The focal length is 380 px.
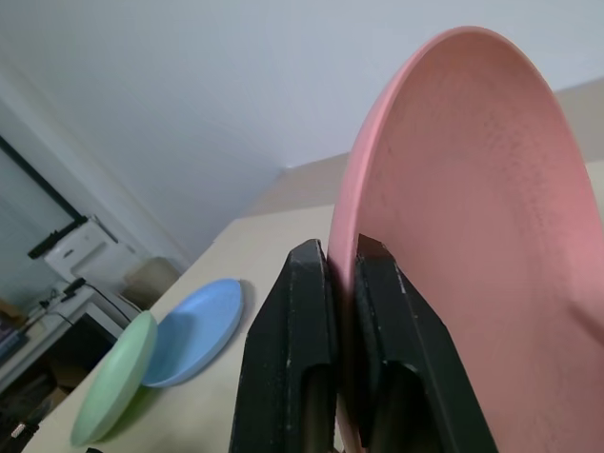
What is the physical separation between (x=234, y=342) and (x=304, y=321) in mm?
447

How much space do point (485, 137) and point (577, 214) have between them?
0.075 metres

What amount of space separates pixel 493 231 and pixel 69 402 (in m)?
0.749

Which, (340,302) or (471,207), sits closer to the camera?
(340,302)

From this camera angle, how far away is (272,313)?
0.222 feet

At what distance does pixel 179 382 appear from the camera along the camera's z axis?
48.1 centimetres

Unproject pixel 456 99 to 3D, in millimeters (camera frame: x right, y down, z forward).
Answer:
(58, -47, 140)

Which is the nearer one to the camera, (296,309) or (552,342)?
(296,309)

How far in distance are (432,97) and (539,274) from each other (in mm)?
115

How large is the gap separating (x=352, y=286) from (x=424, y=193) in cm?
7.2

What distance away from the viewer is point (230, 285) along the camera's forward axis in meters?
0.597

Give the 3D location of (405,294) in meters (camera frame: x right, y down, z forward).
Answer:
(0.019, 0.012, 0.069)

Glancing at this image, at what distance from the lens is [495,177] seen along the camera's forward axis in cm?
17.2

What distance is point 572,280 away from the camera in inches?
7.41

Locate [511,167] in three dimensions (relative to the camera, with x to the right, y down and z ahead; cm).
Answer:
(9.8, -2.8, 17.7)

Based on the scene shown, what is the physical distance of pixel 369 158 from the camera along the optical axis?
0.081 meters

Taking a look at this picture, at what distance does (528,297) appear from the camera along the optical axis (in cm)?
17.7

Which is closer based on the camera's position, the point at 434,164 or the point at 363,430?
the point at 363,430

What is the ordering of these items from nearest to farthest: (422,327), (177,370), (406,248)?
(422,327) → (406,248) → (177,370)

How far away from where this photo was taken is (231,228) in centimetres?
84.9

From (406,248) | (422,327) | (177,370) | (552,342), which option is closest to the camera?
(422,327)

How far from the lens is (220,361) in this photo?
1.540 ft

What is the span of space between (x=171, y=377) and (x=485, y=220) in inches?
17.32
